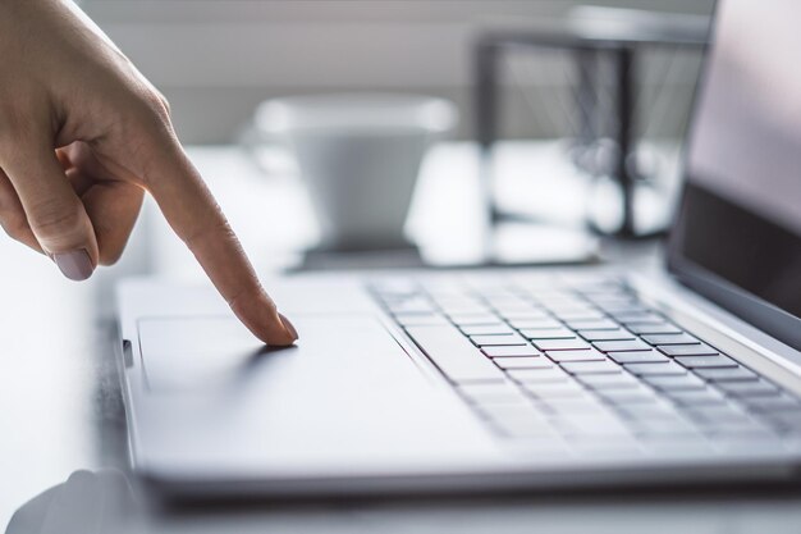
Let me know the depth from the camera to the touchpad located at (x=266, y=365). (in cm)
Maybe 50.1 centimeters.
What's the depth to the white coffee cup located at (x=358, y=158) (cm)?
Approximately 80.9 centimeters.
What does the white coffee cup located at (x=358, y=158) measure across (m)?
It measures about 0.088 meters.
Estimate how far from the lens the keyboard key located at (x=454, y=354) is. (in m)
Around 0.510 meters.
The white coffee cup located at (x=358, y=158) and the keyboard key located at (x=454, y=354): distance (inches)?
I'd say 12.3 inches.
